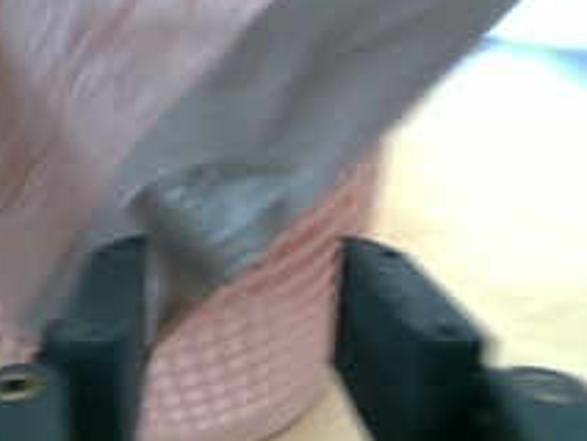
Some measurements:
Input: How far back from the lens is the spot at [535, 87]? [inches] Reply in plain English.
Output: Depth: 20.6 in.
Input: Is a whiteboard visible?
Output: no
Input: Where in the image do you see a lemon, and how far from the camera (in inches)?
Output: I can't see the lemon here.
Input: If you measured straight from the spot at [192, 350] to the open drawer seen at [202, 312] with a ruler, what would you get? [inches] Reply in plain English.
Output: I can't spot any open drawer.
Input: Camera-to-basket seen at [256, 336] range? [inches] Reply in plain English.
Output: Somewhere near 8.9 in.
